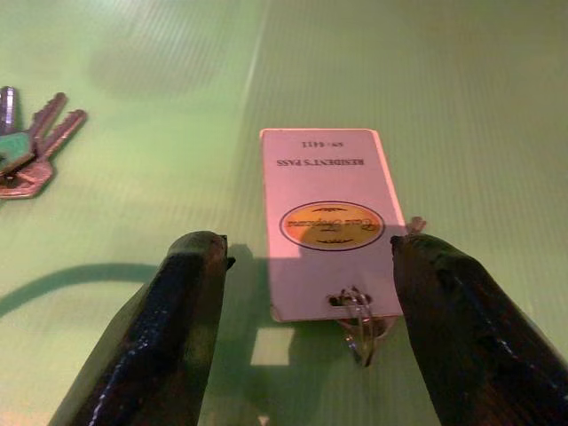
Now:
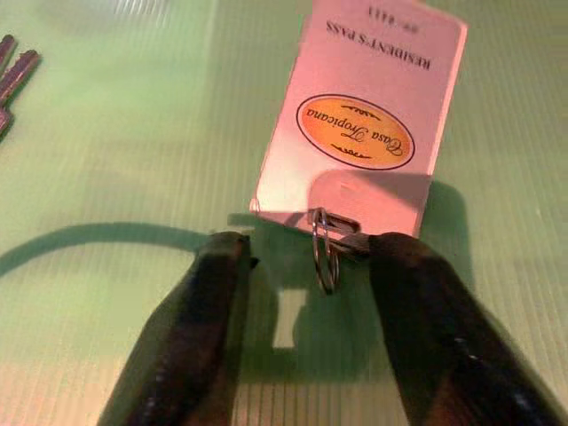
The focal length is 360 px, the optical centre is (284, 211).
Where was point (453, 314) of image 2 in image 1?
on the gripper
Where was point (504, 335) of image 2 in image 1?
on the gripper
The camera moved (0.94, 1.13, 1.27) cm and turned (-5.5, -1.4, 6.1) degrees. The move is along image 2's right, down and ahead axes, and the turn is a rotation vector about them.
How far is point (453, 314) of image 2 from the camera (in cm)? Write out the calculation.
In image 1: it moves with the camera, so can't triangulate
Depth by eye ≈ 6.5 cm
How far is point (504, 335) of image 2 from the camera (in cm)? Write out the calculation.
In image 1: it moves with the camera, so can't triangulate
Depth by eye ≈ 6.3 cm
